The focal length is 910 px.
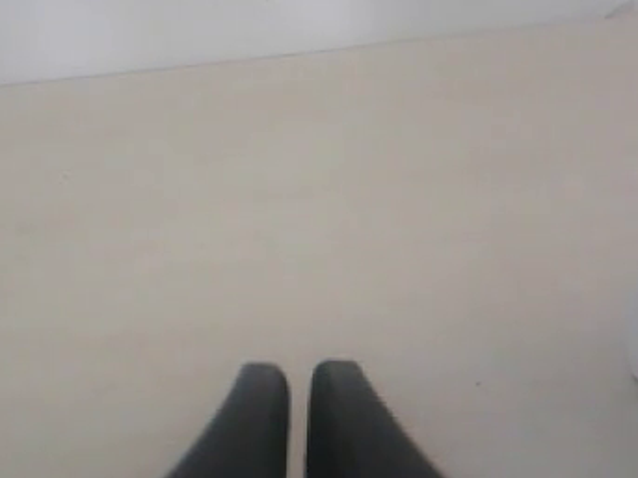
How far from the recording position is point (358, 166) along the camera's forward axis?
472mm

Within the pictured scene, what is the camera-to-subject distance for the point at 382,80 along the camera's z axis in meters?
0.568

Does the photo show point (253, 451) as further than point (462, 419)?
No

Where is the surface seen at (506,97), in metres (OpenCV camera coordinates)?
(0.109, -0.082, 0.533)

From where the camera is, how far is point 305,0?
62.3cm

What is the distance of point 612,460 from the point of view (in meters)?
0.287

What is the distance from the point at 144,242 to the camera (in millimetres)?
420

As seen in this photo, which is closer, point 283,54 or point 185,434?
point 185,434

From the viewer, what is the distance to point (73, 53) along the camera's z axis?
0.613m

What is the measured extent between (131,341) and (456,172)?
0.619ft

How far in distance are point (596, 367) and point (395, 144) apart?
7.87 inches

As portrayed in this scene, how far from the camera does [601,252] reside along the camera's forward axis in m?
0.385

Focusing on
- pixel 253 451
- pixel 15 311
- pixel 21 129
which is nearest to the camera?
pixel 253 451

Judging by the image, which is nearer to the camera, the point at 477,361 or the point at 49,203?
the point at 477,361

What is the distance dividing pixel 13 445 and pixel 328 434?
247 mm

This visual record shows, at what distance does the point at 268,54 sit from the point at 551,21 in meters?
0.204

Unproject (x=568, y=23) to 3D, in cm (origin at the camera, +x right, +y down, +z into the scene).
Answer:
(17.3, -15.0, 63.6)

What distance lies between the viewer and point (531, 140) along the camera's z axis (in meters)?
0.482

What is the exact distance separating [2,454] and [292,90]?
0.319m

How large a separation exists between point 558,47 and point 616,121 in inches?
4.64

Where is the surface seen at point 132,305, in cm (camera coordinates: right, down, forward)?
(-7.7, 2.8, 37.8)

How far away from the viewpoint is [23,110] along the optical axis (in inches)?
22.44

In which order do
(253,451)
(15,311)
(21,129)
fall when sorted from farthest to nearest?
(21,129), (15,311), (253,451)
